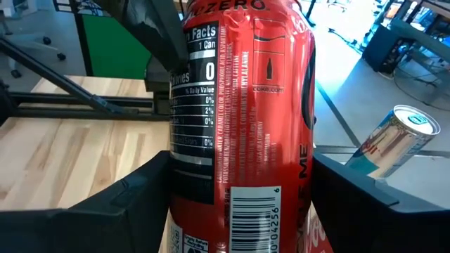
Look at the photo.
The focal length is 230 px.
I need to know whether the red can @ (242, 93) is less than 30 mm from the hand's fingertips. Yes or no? no
